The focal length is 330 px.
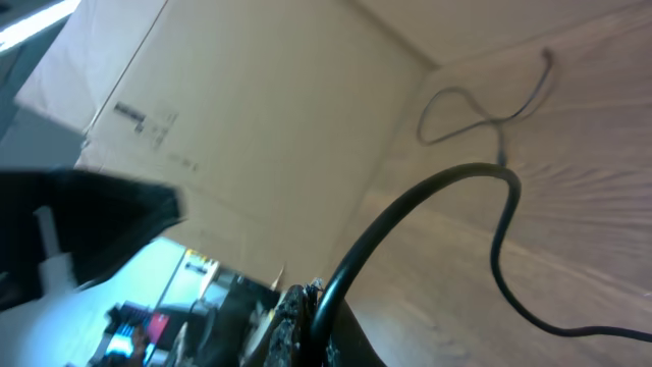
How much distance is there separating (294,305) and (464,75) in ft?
2.689

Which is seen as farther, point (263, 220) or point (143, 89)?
point (263, 220)

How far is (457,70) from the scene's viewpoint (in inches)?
31.82

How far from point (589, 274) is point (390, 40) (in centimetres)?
74.7

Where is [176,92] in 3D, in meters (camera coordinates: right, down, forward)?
(-0.348, -0.213, 0.782)

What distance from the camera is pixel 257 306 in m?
3.708

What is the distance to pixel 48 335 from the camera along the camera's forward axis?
3.002m

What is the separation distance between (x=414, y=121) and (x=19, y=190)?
2.775 feet

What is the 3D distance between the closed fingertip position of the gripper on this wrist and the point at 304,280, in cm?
87.5

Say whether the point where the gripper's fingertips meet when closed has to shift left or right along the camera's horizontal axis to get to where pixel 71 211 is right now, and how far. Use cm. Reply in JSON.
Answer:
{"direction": "left", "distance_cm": 12.8}

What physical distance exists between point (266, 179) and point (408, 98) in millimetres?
466

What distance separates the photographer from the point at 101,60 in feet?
2.425

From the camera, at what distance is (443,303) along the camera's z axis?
20.21 inches

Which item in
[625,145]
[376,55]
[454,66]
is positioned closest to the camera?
[625,145]

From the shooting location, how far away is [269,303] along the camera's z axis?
3.501 m

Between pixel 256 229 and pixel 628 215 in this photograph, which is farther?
pixel 256 229

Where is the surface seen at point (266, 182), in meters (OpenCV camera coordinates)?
(-0.149, 0.003, 0.866)

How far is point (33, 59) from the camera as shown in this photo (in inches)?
91.18

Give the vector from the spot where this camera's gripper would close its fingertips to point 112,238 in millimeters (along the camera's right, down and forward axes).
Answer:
(-105, -7, 68)

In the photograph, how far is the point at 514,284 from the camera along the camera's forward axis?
16.70 inches

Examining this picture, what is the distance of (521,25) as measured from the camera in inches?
24.00

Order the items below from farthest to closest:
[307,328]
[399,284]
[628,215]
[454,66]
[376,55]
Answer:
[376,55]
[454,66]
[399,284]
[628,215]
[307,328]

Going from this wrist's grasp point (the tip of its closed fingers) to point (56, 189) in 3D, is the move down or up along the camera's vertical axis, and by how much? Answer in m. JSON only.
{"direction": "up", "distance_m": 0.031}

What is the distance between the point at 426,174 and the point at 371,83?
333mm

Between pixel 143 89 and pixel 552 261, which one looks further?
pixel 143 89

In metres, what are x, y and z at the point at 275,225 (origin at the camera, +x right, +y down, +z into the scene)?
(-0.129, 0.118, 0.890)

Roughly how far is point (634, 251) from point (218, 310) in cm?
377.6
